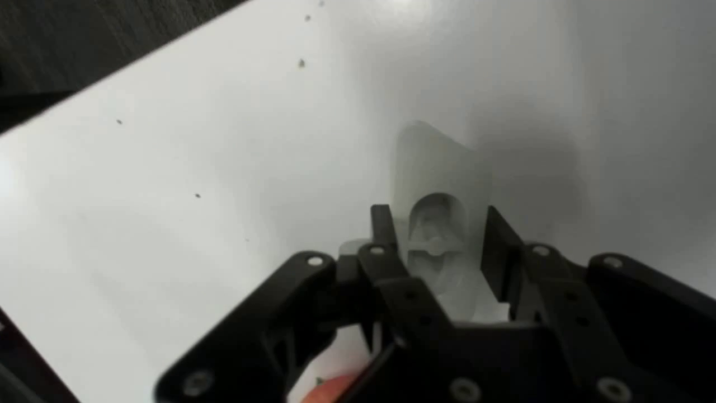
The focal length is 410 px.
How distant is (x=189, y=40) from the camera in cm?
16.6

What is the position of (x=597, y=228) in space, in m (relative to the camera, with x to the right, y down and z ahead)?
(0.109, 0.011, 0.188)

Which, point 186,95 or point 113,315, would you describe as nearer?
point 186,95

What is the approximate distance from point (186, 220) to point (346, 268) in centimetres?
10.3

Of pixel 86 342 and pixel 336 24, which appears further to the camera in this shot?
pixel 86 342

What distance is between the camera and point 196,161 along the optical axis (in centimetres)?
18.3

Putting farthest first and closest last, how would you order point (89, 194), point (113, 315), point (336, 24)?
point (113, 315) → point (89, 194) → point (336, 24)

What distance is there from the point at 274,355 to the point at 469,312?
4.09 inches

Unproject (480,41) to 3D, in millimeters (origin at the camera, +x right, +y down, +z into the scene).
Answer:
(48, -65, 165)

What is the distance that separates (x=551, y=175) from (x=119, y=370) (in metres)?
0.242

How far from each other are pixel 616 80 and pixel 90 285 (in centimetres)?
25.9

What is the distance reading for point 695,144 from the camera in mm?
175

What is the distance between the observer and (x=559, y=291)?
9.9 cm

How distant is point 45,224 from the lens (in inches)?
7.69

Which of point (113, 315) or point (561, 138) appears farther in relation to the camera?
point (113, 315)

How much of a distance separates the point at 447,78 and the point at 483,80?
0.048 ft

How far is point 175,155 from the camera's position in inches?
7.18

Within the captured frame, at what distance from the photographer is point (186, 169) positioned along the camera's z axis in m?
0.184

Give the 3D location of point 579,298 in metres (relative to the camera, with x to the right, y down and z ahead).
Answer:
(0.052, 0.022, 0.097)

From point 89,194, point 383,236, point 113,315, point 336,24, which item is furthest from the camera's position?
point 113,315

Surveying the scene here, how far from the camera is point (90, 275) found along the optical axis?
20.4 cm

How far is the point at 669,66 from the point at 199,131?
196 millimetres

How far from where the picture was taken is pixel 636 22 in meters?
0.161
